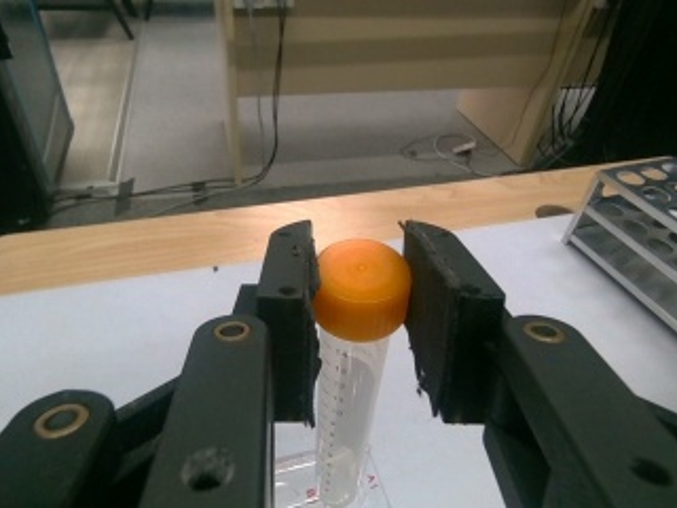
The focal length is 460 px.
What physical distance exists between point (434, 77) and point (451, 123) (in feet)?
2.316

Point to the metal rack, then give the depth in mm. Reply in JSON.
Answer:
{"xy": [675, 227], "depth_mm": 326}

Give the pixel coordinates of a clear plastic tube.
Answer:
(350,390)

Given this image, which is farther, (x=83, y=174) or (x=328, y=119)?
(x=328, y=119)

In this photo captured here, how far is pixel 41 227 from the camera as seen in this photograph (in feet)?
4.346

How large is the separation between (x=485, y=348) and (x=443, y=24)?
1564 millimetres

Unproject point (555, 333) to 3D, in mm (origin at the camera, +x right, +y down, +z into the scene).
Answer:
(33, 12, 73)

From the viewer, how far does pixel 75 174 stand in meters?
1.644

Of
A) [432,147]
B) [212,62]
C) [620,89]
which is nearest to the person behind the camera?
[620,89]

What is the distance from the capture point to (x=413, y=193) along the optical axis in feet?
1.618

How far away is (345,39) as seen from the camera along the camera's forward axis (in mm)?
1389

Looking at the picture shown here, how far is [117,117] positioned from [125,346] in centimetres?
206.1

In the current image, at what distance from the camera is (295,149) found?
1.908 metres

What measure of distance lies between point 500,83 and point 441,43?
0.274 meters

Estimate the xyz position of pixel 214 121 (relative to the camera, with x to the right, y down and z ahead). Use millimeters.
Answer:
(-564, -601, 2057)

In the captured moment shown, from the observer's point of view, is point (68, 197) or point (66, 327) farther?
point (68, 197)

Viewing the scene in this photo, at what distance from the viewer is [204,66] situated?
2.566 metres

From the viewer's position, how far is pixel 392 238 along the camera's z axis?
0.434 meters

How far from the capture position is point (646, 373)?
31.5 centimetres
